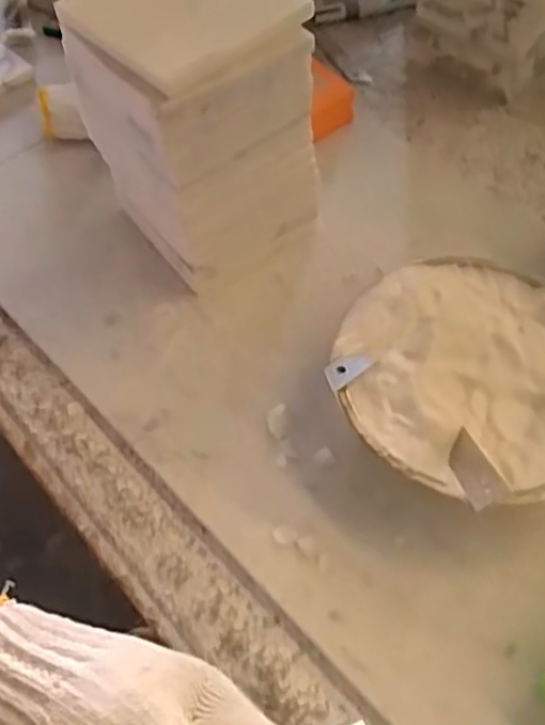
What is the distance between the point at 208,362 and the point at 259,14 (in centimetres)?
20.2

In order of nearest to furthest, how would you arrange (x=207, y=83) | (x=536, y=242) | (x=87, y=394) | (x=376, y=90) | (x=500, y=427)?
1. (x=207, y=83)
2. (x=500, y=427)
3. (x=87, y=394)
4. (x=536, y=242)
5. (x=376, y=90)

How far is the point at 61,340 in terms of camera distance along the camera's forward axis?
474 mm

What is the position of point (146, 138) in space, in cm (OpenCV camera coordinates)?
(-6.7, -12.0, 38.4)

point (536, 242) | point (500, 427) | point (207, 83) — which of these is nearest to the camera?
point (207, 83)

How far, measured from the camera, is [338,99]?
0.542 metres

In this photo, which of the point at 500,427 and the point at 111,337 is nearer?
the point at 500,427

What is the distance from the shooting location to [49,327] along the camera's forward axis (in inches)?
19.03

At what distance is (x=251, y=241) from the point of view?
458 millimetres

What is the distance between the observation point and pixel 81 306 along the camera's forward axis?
0.490m

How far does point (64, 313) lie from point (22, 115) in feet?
0.660

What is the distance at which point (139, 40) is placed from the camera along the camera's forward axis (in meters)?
0.366

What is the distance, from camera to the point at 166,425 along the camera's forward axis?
435mm

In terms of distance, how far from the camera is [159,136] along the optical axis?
0.370m

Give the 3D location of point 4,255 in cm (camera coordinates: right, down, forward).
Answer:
(-19.2, -7.7, 52.1)

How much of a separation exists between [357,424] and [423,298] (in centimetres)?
8.7

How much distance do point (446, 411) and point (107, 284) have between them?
0.797ft

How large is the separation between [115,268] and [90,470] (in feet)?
0.491

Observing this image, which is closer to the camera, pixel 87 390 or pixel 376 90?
pixel 87 390

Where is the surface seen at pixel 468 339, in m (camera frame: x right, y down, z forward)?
(0.106, -0.014, 0.408)

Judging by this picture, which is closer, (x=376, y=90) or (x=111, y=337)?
(x=111, y=337)

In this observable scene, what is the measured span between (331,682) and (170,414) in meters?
0.167

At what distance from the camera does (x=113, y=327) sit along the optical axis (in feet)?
1.563
